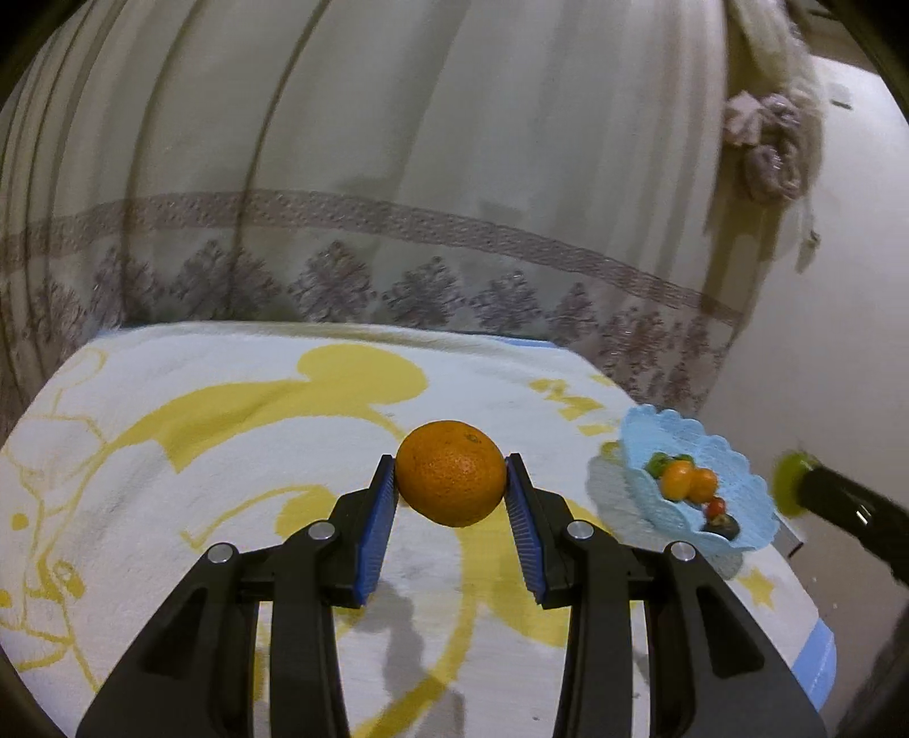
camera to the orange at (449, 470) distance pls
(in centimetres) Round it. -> Roughly 10 cm.
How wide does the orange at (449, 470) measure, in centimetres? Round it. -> Something like 4 cm.
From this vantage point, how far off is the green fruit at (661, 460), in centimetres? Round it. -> It's roughly 32 cm from the lens.
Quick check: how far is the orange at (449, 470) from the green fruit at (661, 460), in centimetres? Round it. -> About 32 cm, straight-line.
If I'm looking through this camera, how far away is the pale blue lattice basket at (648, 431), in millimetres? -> Maybe 352 mm.
